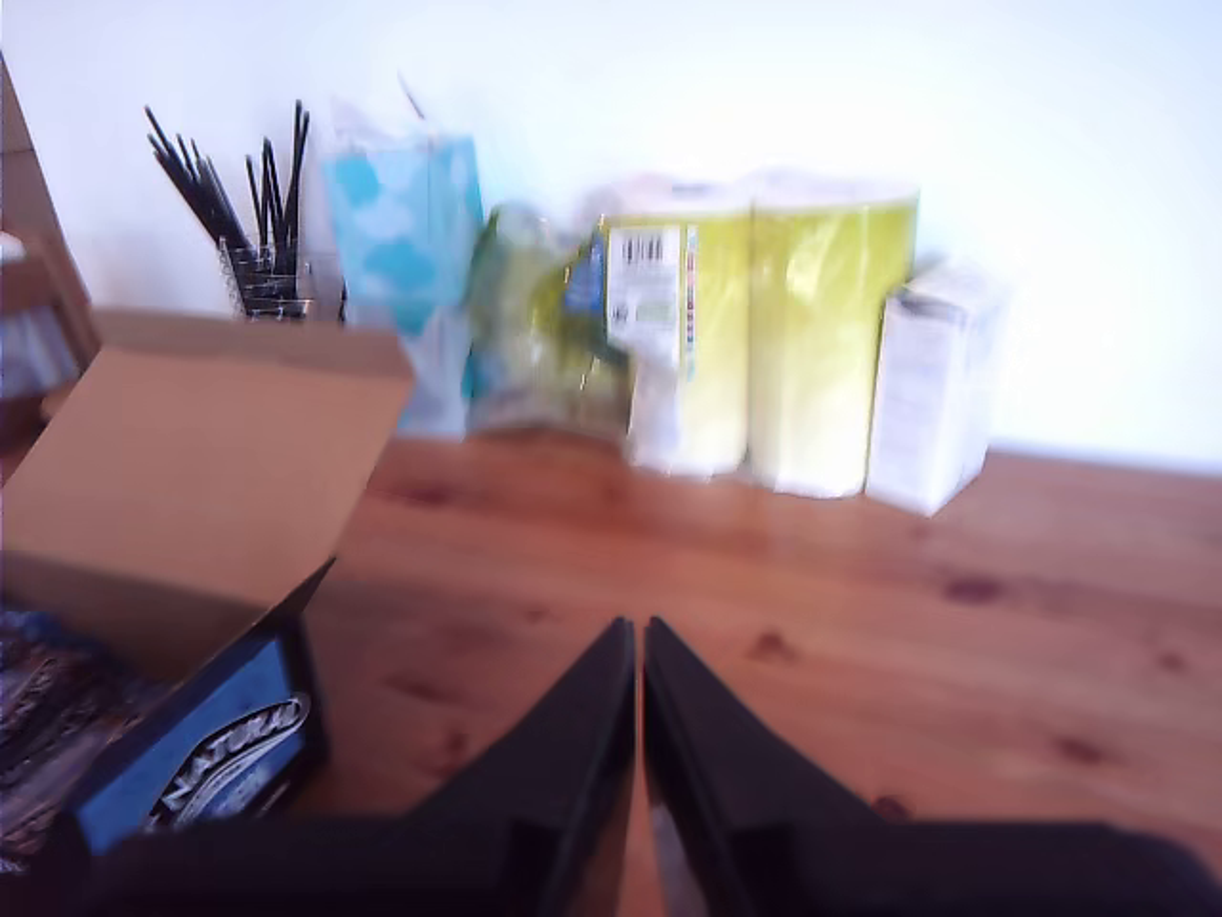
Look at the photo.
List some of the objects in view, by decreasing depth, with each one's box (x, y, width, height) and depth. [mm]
green plastic bag: [466, 204, 162, 237]; 764 mm
white box: [867, 262, 141, 254]; 577 mm
open cardboard box: [0, 311, 411, 551]; 458 mm

